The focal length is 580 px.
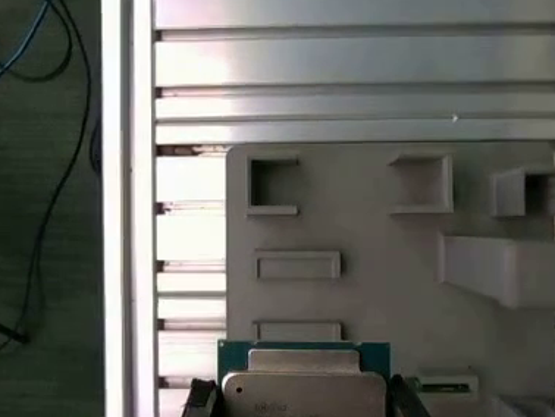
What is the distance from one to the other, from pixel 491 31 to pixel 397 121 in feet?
0.29

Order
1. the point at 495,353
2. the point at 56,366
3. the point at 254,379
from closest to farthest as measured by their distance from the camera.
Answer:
the point at 254,379 < the point at 495,353 < the point at 56,366

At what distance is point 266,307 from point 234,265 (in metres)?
0.04

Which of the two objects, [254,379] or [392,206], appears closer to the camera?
[254,379]

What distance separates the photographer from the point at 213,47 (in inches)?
15.82

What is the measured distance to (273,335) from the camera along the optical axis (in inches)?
14.99

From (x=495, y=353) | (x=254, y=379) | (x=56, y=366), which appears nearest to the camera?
(x=254, y=379)

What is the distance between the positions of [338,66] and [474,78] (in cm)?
9.3

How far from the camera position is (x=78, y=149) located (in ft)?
4.12

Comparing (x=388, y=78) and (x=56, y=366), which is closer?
(x=388, y=78)

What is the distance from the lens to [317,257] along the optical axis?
1.241 feet

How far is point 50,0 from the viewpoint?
4.140ft

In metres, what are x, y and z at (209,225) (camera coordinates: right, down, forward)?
(-0.047, 0.012, 0.400)

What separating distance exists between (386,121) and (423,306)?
12.7cm

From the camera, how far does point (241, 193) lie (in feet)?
1.28

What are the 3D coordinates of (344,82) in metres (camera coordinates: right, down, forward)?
(0.046, -0.086, 0.399)

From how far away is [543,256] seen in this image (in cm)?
24.9

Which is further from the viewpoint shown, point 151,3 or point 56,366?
point 56,366

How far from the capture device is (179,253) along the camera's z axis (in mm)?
400

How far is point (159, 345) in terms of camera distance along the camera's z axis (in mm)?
400

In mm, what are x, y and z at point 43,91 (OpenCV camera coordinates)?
(-513, -256, 1262)

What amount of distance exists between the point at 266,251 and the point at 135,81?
5.88 inches

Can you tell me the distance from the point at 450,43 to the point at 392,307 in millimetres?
183
